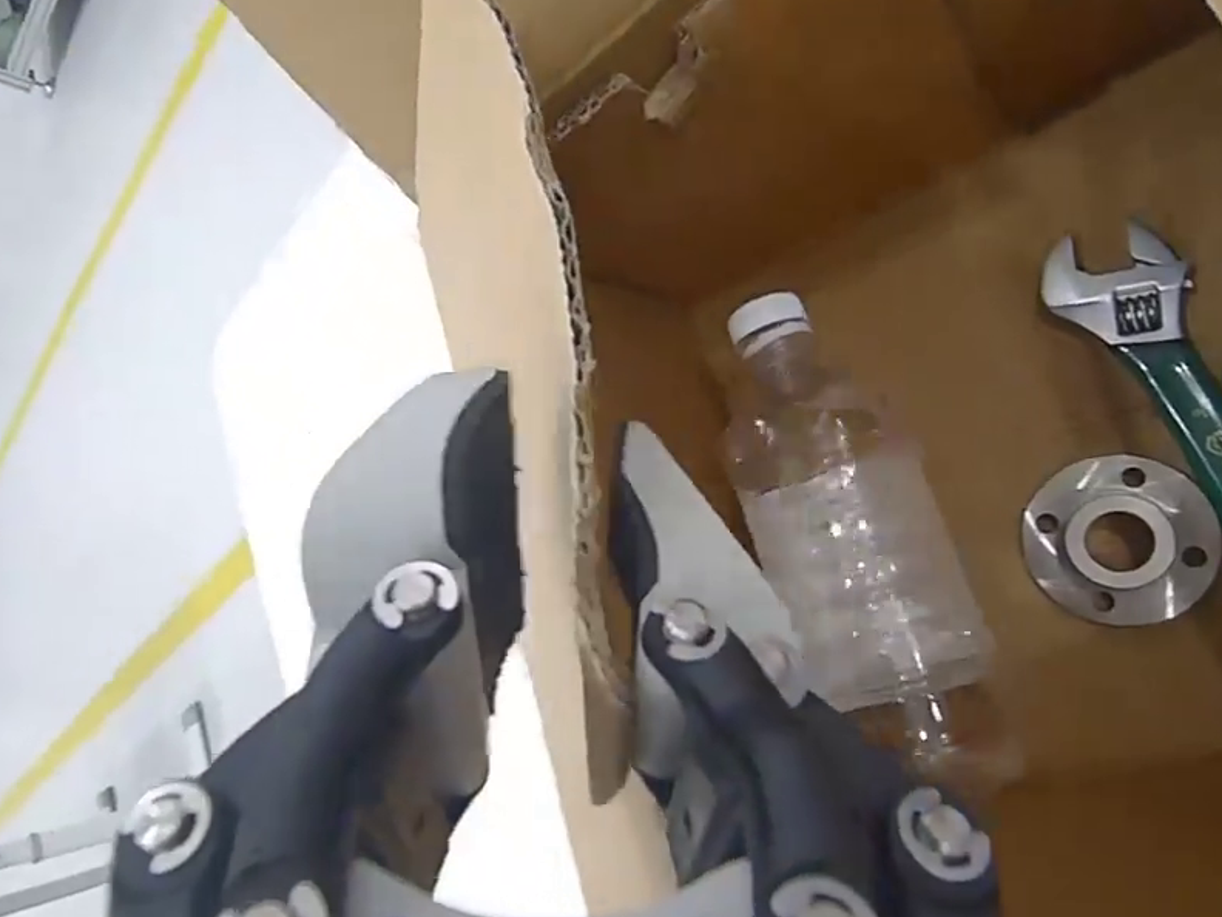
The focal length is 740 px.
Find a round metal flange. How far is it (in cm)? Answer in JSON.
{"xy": [1133, 487], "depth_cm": 23.8}
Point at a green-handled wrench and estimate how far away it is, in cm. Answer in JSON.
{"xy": [1133, 306], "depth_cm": 23.6}
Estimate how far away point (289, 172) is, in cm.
177.0
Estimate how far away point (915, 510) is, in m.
0.27
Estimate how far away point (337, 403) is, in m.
0.54
